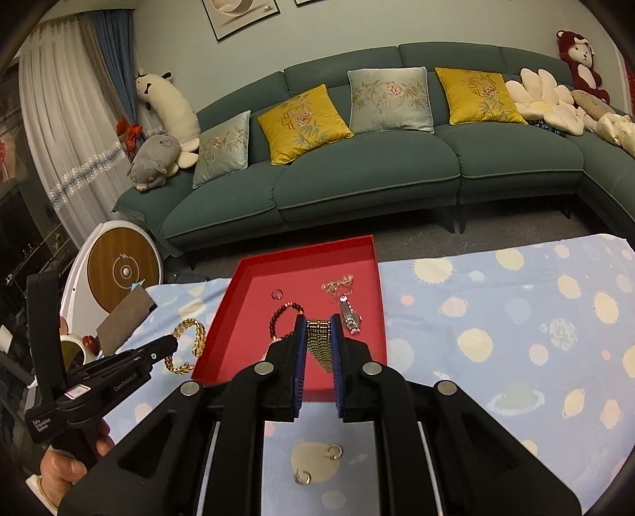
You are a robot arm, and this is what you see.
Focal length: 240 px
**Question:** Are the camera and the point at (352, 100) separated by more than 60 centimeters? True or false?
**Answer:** true

